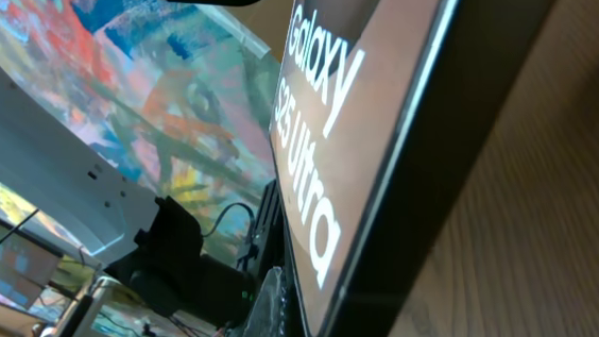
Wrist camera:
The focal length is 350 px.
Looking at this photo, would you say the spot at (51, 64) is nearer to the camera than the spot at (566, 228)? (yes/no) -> no
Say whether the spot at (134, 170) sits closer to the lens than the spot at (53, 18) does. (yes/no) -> no
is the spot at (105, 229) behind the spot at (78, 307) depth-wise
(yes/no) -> no
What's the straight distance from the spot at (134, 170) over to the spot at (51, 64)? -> 416 mm
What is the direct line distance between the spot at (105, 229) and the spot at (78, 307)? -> 1266 mm
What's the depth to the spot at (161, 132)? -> 1057 mm
